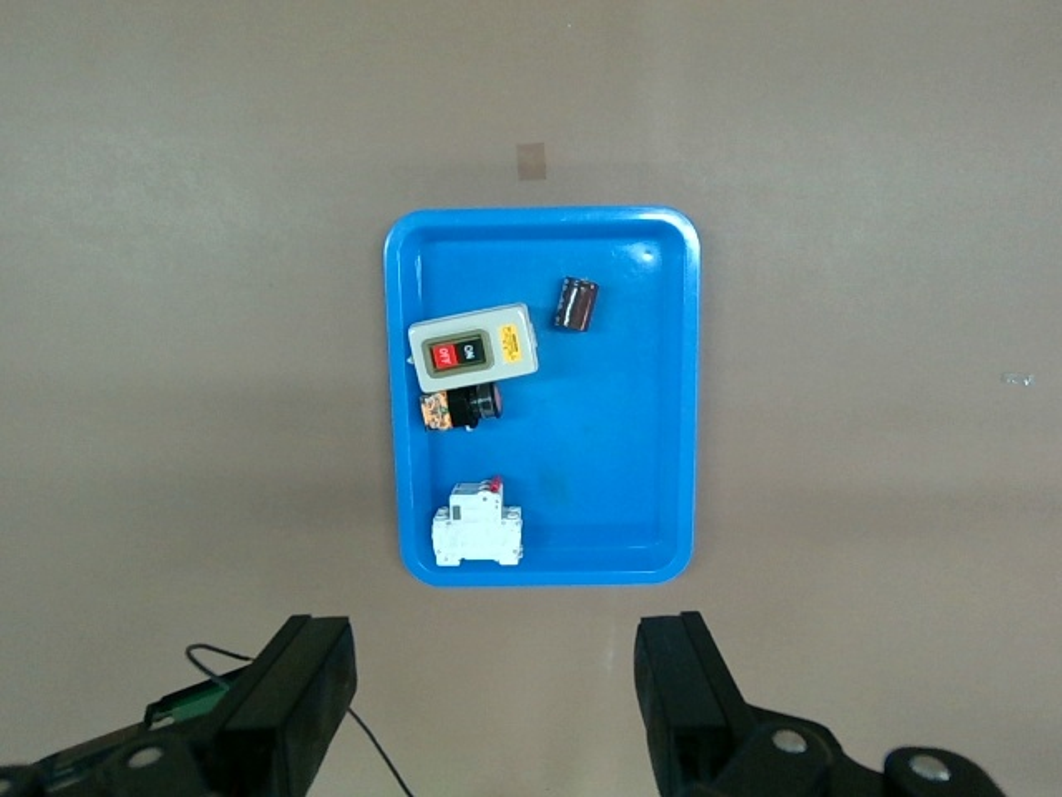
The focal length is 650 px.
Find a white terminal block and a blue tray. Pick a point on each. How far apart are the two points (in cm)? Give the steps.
White terminal block: at (477, 527), depth ~ 56.5 cm
Blue tray: at (591, 449), depth ~ 58.7 cm
Difference in the image plane ~ 12.2 cm
Depth difference = 58.7 - 56.5 = 2.2 cm
Straight-line distance = sqrt(difference in the image plane**2 + depth difference**2) = sqrt(12.2**2 + 2.2**2) = 12.4 cm
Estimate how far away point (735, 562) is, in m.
0.61
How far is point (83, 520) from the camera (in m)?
0.61
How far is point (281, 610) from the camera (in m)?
0.62
